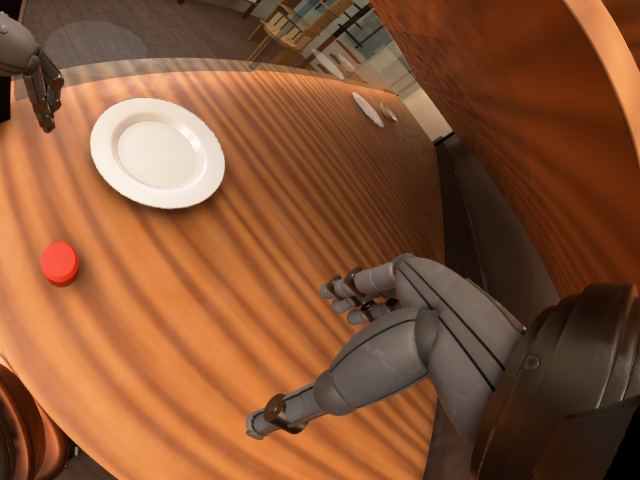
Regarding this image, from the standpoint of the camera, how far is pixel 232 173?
445 mm

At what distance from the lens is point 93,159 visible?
24.3 centimetres

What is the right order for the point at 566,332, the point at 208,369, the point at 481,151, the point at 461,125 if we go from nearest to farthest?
1. the point at 566,332
2. the point at 208,369
3. the point at 481,151
4. the point at 461,125

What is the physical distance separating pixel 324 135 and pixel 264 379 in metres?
0.71

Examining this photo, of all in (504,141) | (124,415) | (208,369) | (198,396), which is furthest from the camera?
(504,141)

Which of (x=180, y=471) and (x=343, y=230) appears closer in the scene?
(x=180, y=471)

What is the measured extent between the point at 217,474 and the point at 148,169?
394 millimetres

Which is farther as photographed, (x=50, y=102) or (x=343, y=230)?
(x=343, y=230)

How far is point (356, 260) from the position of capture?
23.70 inches

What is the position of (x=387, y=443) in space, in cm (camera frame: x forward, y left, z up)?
(39.9, -12.6, -38.0)

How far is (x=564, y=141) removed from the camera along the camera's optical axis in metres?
0.12

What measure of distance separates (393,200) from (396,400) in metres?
0.70

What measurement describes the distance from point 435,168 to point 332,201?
2159mm

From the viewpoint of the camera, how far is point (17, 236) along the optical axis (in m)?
0.16

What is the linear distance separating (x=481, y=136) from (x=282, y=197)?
0.53 m

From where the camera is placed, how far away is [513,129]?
0.774ft

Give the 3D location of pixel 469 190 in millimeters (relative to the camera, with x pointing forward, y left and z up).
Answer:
(1727, -1070, 354)

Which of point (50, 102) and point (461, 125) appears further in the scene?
point (461, 125)

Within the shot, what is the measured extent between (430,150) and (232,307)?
315.7 cm

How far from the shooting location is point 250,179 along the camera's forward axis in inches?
18.58

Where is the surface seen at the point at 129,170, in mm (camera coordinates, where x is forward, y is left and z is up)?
(295, 255, 93)

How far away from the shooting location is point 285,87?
783 millimetres

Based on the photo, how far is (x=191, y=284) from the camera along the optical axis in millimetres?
307
